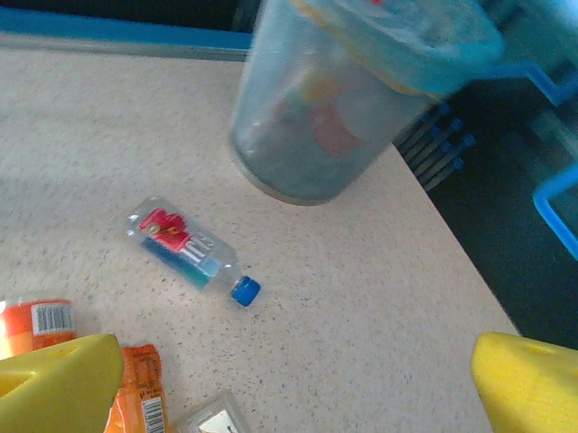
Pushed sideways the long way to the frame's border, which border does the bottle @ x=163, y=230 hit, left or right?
Right
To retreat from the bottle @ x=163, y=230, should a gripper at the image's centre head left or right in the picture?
Right
